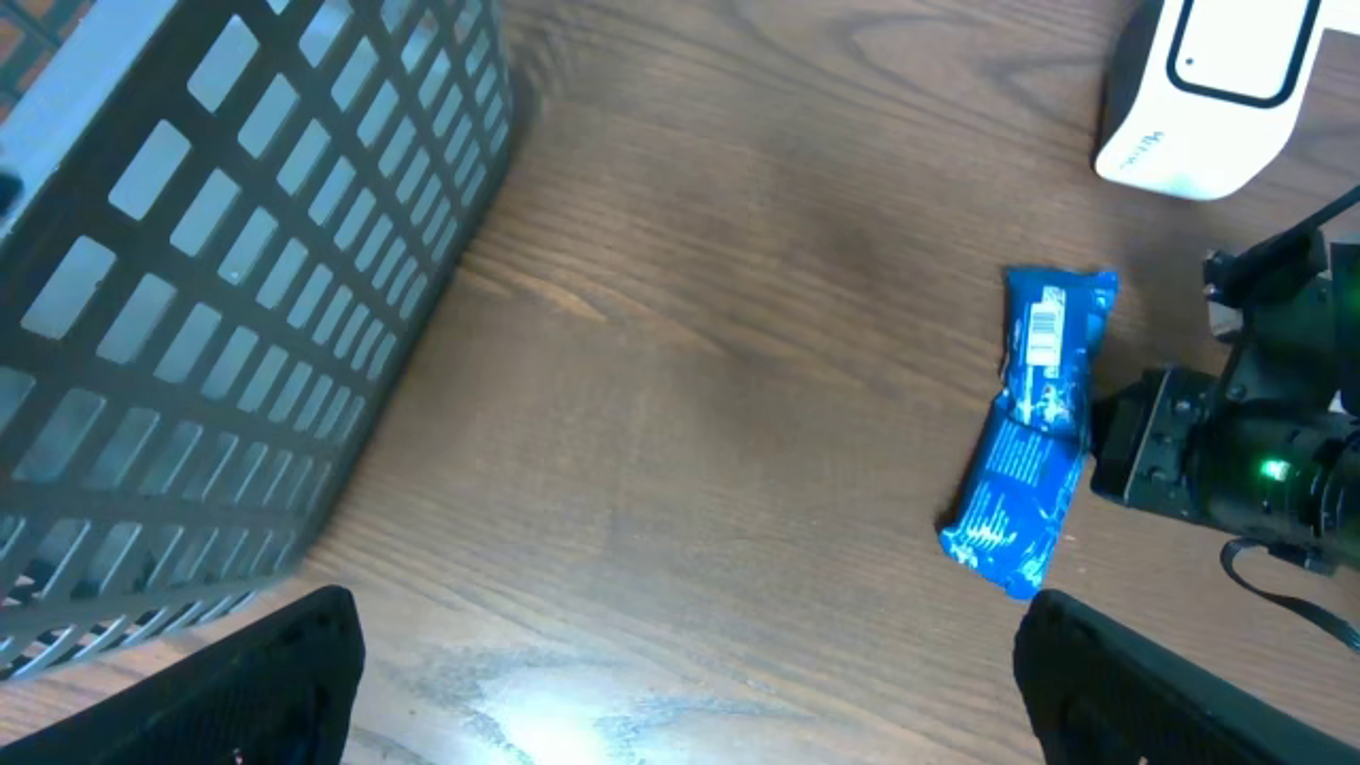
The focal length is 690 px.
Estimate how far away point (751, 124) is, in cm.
46.2
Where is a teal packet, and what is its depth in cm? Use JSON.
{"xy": [1004, 534], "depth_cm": 36.8}
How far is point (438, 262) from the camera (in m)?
0.390
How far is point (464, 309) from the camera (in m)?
0.426
